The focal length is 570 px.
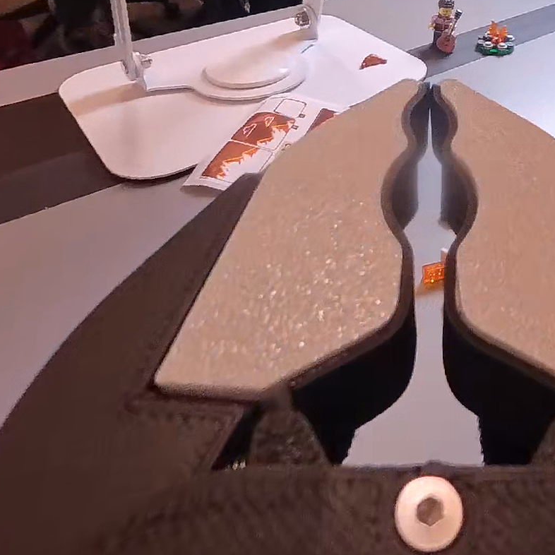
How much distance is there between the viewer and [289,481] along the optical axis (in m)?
0.060

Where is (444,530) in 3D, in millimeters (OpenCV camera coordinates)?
(16, 22, 57)

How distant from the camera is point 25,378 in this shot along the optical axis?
0.264 m

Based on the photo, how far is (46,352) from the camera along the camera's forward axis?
0.270m

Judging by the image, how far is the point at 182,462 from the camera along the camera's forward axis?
6.8cm

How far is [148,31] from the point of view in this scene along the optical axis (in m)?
2.265

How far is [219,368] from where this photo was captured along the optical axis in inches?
2.95

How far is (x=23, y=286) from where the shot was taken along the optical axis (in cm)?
30.0

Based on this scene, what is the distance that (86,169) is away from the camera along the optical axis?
0.360 metres

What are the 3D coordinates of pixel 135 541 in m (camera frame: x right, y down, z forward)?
(-0.010, 0.020, 0.060)

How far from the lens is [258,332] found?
77 millimetres
